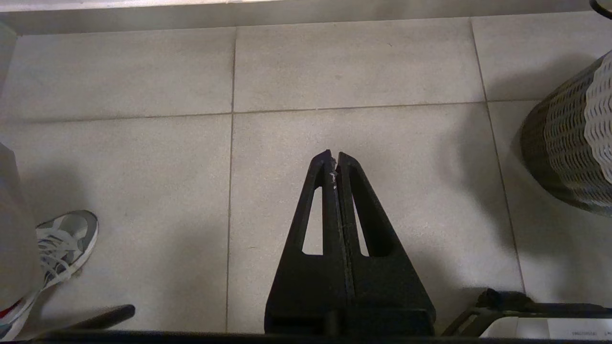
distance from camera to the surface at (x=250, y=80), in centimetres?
74.9 centimeters

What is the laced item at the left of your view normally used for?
Wearing on a foot.

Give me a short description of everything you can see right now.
I'm looking down at a floor of pale grey tiles, with my black gripper fingers in the middle of the view. A woven basket is at the right edge, and a grey and white shoe is at the left. Part of a black and white object shows at the bottom right.

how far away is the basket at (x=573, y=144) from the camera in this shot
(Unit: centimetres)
50.5 centimeters

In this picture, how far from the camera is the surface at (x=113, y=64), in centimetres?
76.7 centimeters

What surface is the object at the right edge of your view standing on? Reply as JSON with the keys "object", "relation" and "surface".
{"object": "woven basket", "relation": "on", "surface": "tiled floor"}

